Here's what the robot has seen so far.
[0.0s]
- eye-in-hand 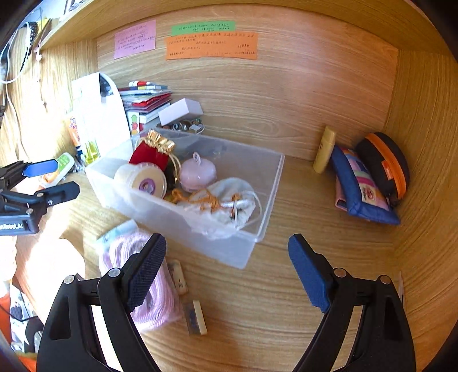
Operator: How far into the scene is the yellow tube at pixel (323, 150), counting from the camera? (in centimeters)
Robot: 31.4 centimetres
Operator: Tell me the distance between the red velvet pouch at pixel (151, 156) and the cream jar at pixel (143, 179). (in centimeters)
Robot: 5.2 centimetres
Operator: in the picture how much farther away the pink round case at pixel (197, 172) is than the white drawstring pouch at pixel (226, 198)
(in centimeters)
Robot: 6.0 centimetres
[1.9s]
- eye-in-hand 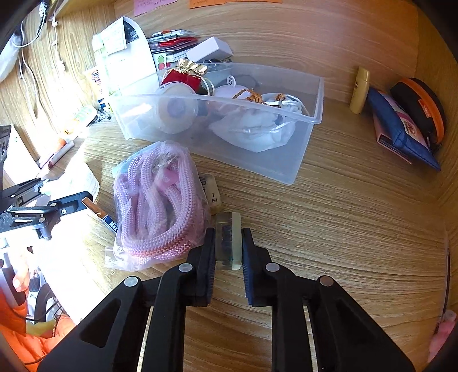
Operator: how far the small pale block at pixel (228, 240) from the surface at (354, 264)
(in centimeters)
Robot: 10.4 centimetres
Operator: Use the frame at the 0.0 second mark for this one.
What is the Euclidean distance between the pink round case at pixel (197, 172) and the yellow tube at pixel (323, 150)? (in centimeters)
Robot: 25.1 centimetres
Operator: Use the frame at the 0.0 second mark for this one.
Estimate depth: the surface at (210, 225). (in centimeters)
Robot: 15.1 centimetres
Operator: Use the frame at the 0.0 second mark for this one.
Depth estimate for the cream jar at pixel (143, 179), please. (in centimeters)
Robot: 21.8 centimetres
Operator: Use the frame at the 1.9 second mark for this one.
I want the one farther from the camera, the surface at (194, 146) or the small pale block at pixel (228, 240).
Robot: the surface at (194, 146)
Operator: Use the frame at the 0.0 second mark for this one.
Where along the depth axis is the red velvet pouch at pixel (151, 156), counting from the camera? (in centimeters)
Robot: 25.2 centimetres
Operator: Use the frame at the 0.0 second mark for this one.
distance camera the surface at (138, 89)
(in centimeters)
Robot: 32.2 centimetres
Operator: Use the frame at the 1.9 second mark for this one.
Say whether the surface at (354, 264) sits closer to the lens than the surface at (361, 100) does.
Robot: yes
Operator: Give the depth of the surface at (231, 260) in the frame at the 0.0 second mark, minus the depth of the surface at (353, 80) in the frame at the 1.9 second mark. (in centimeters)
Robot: -6.3 centimetres
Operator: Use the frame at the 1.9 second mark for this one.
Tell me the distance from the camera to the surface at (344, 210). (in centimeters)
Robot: 13.7 centimetres
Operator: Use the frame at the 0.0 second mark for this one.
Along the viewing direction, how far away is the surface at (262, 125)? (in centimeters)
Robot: 37.0 centimetres
